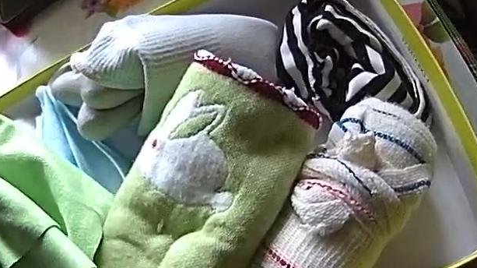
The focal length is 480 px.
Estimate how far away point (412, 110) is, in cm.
17.3
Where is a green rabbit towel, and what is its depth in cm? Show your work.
Pixel: (210, 181)
Endpoints: (125, 178), (257, 251)
Apparent span = √((257 − 125)² + (251 − 178)²) = 151 px
Actual span ≈ 5.5 cm
Distance from the camera = focal length × actual span / apparent span = 480 × 5.5 / 151 = 17.5 cm
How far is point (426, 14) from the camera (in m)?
0.192
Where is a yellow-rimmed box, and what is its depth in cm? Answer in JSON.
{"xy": [461, 220], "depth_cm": 16.7}
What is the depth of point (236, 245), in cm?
15.7
